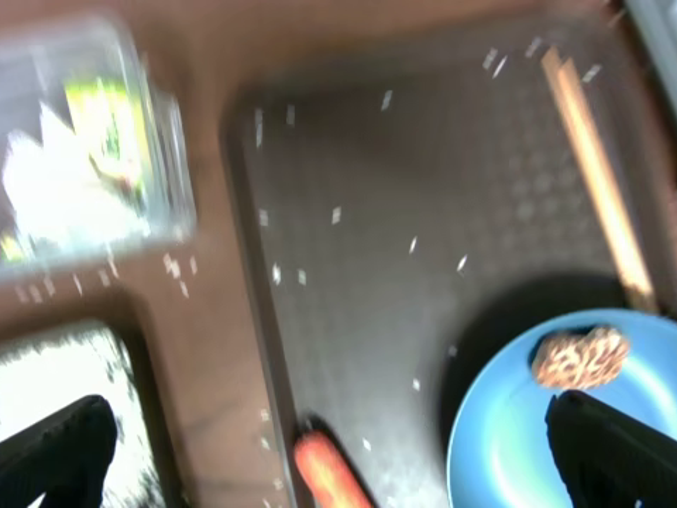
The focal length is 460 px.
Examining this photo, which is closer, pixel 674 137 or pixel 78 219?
pixel 78 219

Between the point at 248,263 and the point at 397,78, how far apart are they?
7.11 inches

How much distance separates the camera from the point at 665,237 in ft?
1.079

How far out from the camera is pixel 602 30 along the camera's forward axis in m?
0.343

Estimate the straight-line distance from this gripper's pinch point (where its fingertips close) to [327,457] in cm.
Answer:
24.9

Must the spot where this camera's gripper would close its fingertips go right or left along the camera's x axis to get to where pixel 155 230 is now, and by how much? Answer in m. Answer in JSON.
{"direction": "left", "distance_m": 0.114}

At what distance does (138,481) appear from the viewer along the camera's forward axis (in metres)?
0.337

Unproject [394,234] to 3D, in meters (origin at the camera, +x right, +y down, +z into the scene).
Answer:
(0.041, -0.014, 0.343)

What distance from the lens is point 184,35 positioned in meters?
0.364

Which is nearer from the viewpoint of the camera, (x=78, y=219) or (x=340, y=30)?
(x=78, y=219)

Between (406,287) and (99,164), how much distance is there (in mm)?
246

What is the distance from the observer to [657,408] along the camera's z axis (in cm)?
32.3

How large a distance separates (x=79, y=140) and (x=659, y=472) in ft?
1.221

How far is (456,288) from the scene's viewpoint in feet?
1.108

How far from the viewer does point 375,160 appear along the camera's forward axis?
1.139 feet

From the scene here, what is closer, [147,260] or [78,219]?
[78,219]

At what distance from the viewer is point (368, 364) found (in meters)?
0.337

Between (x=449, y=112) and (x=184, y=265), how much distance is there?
233 millimetres

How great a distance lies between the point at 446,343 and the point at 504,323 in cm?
4.4

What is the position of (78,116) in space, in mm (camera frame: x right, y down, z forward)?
(-189, -100, 327)

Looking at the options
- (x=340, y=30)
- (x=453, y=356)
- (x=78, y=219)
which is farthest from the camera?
(x=340, y=30)

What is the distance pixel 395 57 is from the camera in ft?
1.151

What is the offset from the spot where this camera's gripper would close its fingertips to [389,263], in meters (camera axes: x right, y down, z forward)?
(0.040, -0.027, 0.246)

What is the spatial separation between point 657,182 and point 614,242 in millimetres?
56

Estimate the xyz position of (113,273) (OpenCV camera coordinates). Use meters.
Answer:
(-0.175, 0.015, 0.353)

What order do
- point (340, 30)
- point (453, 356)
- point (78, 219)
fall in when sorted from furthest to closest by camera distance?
point (340, 30)
point (453, 356)
point (78, 219)

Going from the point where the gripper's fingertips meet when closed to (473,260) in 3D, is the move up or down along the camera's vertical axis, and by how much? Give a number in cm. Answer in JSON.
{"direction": "up", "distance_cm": 2.9}
